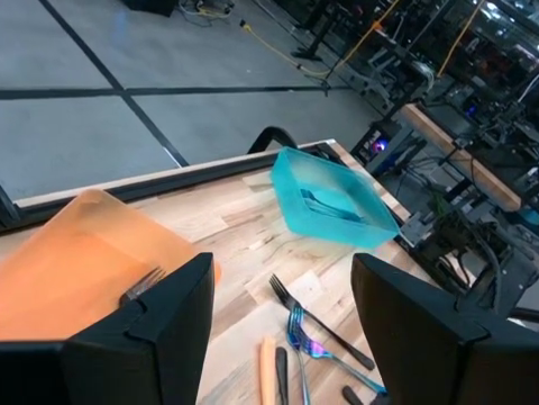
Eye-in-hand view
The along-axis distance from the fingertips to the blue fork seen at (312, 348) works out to 31.6 centimetres.
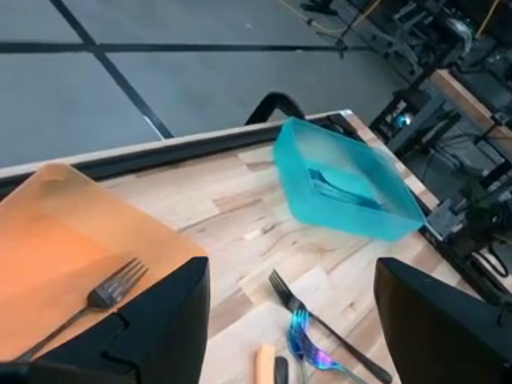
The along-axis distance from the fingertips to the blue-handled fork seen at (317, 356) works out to 31.3 centimetres.
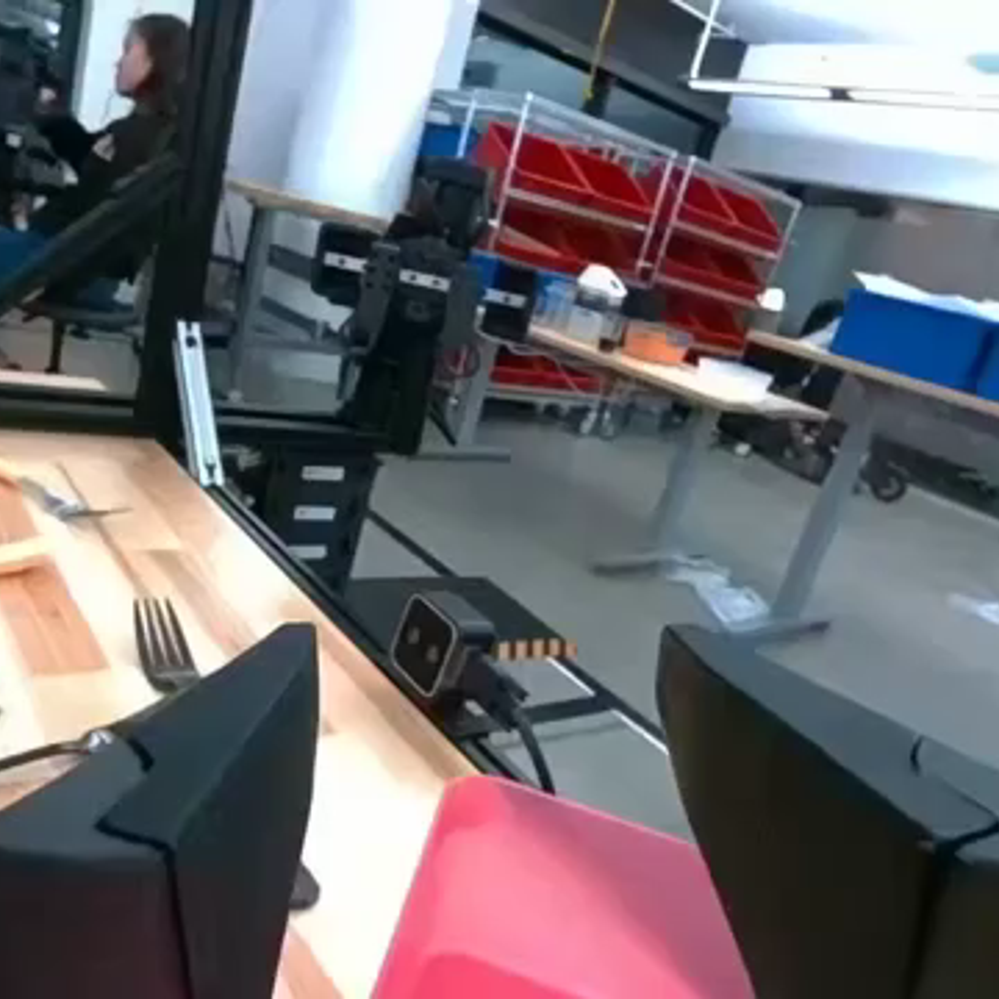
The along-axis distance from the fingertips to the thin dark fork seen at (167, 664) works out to 28.3 centimetres.
